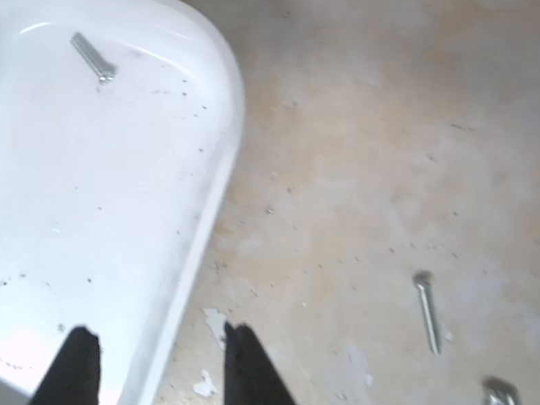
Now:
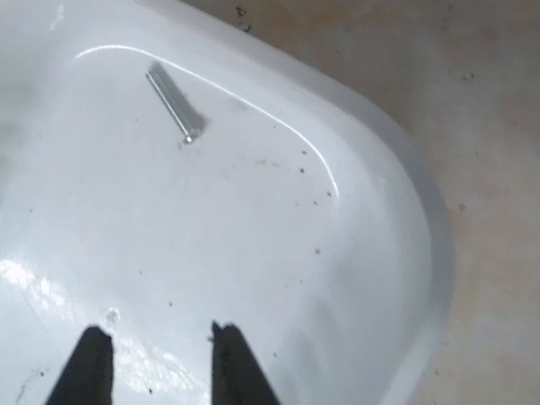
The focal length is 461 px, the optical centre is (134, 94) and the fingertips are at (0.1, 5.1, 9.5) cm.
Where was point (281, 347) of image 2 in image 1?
[181, 224]
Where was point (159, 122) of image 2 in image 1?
[82, 74]
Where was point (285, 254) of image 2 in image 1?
[177, 156]
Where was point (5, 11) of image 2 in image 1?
out of view
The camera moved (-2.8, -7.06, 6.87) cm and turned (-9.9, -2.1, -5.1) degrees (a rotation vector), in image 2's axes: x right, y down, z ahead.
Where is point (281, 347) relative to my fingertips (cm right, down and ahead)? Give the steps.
Match in image 1: (181, 224)
Lens distortion: small
Without the rotation = (181, 224) rotated by (9.9, 2.1, 5.1) degrees = (188, 146)
Parallax in y = 146 − 347 = -201 px
Pixels from centre = 146 − 94 = 52 px
Depth = (focal length × move down − pixels from centre × move ahead) ÷ parallax = (461 × (-7.06) − 52 × 6.87) ÷ (-201) = (-3254.66 − 357.24) ÷ (-201) = -3611.9 ÷ (-201) = 18.0 cm
Right of the camera ≈ 5.7 cm
Down from the camera ≈ 9.2 cm
From the fingertips = (right, down, depth) − fingertips = (5.7, 9.2, 18.0) − (0.1, 5.1, 9.5) = (5.6, 4.1, 8.5) cm
Between the fingers? no
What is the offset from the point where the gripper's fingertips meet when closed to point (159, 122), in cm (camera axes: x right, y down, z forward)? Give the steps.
Match in image 1: (82, 74)
Lens distortion: small
Without the rotation = (82, 74) rotated by (9.9, 2.1, 5.1) degrees = (104, -11)
Parallax in y = -11 − 122 = -133 px
Pixels from centre = -11 − 94 = -105 px
Depth = (focal length × move down − pixels from centre × move ahead) ÷ parallax = (461 × (-7.06) − (-105) × 6.87) ÷ (-133) = (-3254.66 − (-721.35)) ÷ (-133) = -2533.31 ÷ (-133) = 19.0 cm
Right of the camera = (x − centre x) × depth ÷ focal length = (159 − 134) × 19.0 ÷ 461 = 1.0 cm
Down from the camera = (y − centre y) × depth ÷ focal length = (122 − 94) × 19.0 ÷ 461 = 1.2 cm
From the fingertips = (right, down, depth) − fingertips = (1.0, 1.2, 19.0) − (0.1, 5.1, 9.5) = (0.9, -3.9, 9.5) cm
Between the fingers? no
